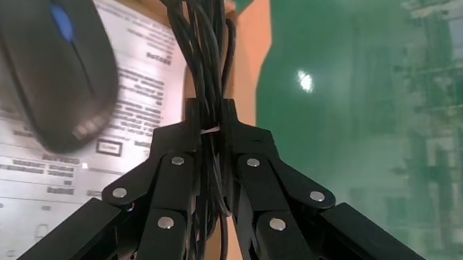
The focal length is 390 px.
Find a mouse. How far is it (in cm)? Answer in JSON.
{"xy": [56, 57], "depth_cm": 23.9}
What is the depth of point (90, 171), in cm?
26.0
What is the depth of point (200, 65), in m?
0.151
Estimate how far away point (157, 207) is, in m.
0.095
